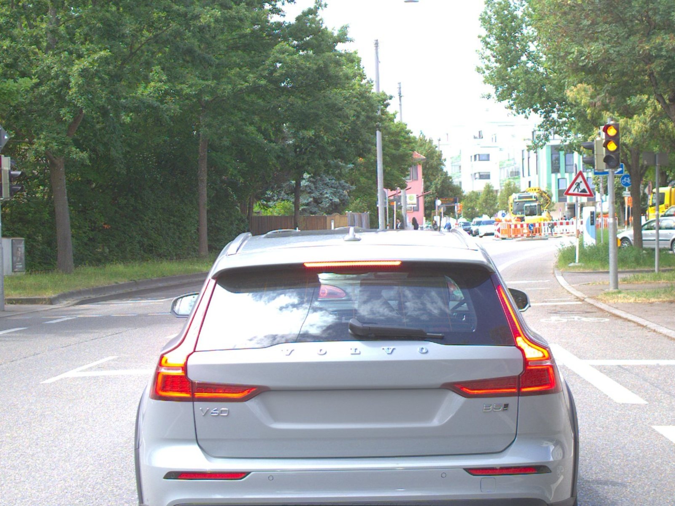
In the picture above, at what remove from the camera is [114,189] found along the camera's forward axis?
2052 inches

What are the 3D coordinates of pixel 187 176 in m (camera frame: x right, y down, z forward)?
(-5.88, -2.99, 56.71)

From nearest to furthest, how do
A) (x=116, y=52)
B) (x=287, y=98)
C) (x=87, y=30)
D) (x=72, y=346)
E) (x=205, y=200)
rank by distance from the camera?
(x=72, y=346) → (x=116, y=52) → (x=87, y=30) → (x=287, y=98) → (x=205, y=200)

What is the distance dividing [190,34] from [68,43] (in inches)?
129

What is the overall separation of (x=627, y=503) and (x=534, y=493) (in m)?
2.68

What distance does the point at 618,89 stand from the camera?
26.5m

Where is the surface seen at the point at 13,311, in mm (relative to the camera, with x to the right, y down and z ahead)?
(-6780, 1213, 30158)

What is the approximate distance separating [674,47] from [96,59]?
17027mm

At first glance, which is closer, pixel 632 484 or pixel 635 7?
pixel 632 484

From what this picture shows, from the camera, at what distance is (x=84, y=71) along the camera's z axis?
1322 inches

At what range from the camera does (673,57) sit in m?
23.3

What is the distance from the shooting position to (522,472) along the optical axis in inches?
213

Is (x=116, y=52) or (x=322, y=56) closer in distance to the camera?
(x=116, y=52)

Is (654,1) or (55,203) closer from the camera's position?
(654,1)

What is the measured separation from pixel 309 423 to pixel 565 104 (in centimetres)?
3492

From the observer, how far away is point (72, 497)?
8376mm

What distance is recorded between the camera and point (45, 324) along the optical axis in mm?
26091

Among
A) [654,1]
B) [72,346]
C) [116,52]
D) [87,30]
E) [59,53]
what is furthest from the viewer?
[87,30]

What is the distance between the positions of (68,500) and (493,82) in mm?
35383

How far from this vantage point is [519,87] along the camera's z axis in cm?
4056

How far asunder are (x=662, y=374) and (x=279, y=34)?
36.1m

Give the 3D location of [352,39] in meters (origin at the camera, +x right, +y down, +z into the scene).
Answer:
(0.52, -7.31, 49.91)

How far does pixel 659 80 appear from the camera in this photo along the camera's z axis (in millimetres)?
27615
